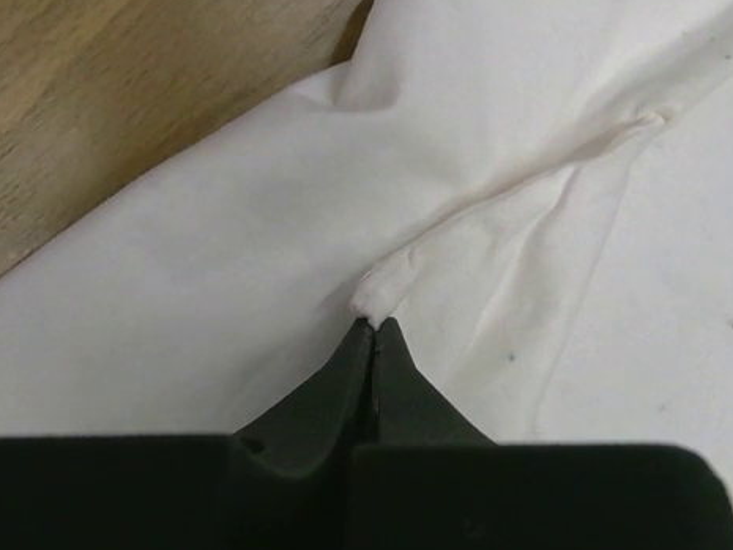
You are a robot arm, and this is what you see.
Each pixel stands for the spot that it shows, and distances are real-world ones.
### how far away is the point at (267,360) from the point at (560,208)
90 millimeters.

### What is the depth value of the point at (601,410)?
205 millimeters.

### how far the point at (601,410) from the point at (22,308)
173 millimeters.

